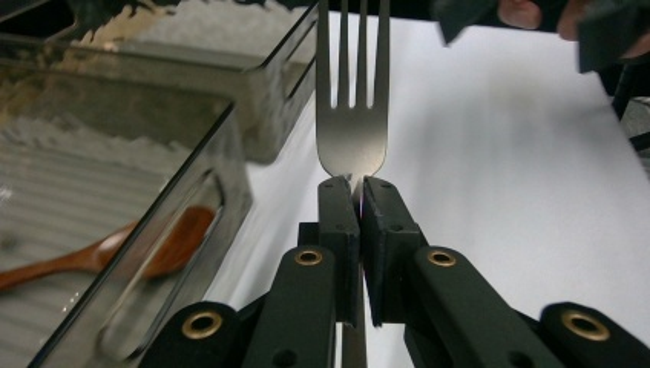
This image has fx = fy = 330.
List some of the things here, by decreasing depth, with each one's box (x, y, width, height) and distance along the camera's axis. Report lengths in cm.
- clear plastic bin: [0, 0, 317, 163]; 35.4 cm
- clear plastic bin: [0, 60, 251, 306]; 24.6 cm
- brown wooden spoon: [0, 205, 215, 86]; 18.2 cm

